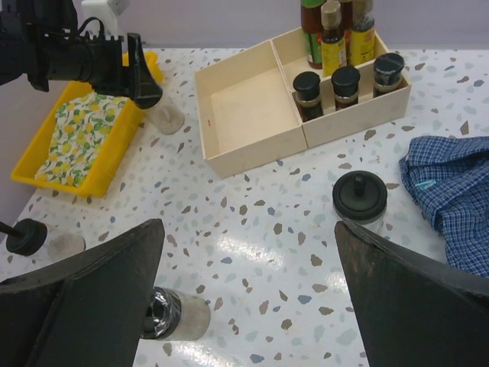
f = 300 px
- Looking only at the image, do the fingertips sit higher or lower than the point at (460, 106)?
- lower
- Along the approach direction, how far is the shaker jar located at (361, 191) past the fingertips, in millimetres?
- approx. 131 millimetres
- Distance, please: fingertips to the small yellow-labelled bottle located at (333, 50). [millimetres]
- approx. 435 millimetres
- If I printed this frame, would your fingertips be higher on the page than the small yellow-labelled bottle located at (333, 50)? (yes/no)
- no
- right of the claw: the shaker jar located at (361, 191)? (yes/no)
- yes
